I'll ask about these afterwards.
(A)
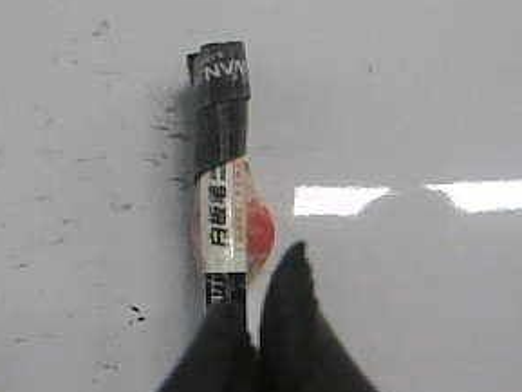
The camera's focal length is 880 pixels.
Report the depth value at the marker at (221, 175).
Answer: 30.4 centimeters
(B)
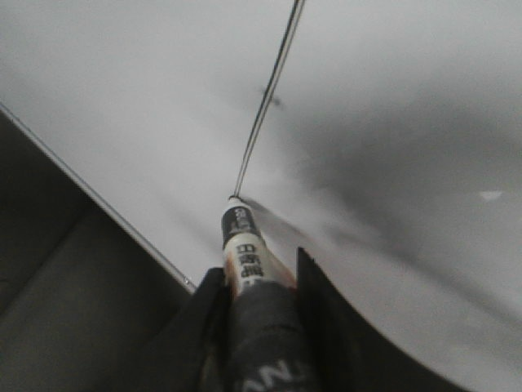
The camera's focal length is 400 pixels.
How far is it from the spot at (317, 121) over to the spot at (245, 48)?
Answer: 3.8 centimeters
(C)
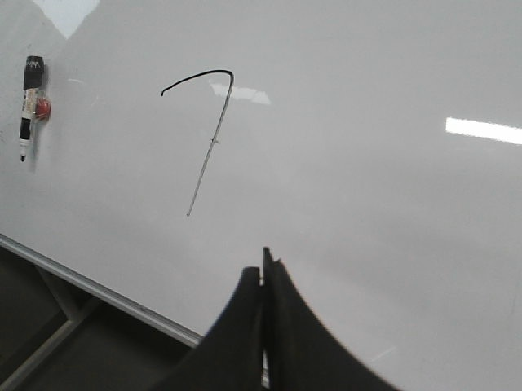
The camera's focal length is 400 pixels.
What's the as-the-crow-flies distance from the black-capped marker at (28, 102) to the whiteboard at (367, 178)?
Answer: 45.1 centimeters
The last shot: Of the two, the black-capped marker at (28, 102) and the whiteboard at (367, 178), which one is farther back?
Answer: the black-capped marker
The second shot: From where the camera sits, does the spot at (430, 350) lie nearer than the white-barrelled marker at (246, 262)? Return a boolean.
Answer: false
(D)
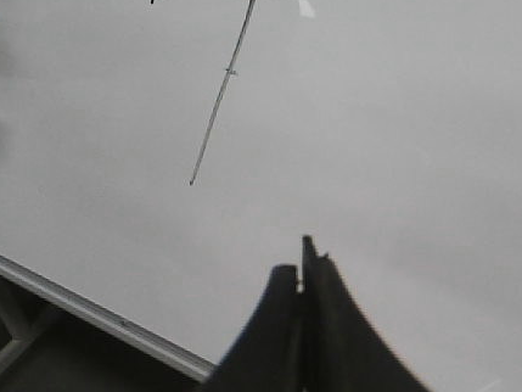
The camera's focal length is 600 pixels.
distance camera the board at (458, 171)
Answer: 35.0 centimeters
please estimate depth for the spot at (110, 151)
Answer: 49.8 centimeters
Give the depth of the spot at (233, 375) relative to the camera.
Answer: 7.9 centimeters
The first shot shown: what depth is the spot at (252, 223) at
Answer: 31.4 centimeters
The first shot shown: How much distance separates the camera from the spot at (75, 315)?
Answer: 32.2 centimeters
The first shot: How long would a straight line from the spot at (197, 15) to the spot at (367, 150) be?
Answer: 8.2 centimeters
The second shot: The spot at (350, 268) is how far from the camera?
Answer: 18.4 centimeters
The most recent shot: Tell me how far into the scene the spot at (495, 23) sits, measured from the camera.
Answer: 33.1 centimeters
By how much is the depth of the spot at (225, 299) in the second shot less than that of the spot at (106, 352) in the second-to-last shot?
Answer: 106.1 centimeters
